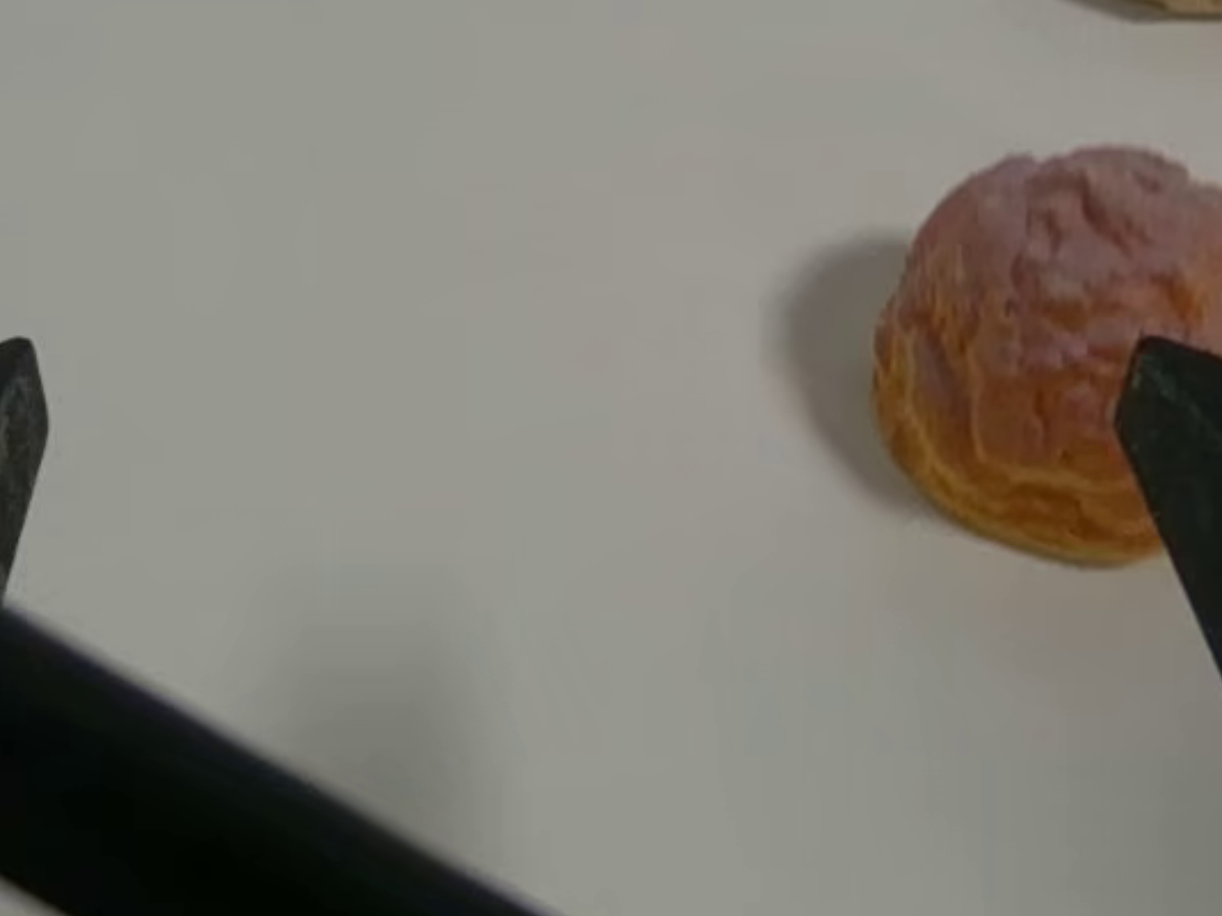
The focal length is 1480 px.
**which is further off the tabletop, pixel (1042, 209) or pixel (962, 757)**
pixel (1042, 209)

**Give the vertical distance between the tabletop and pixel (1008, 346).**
1.7 inches

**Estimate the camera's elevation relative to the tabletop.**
9.4 inches

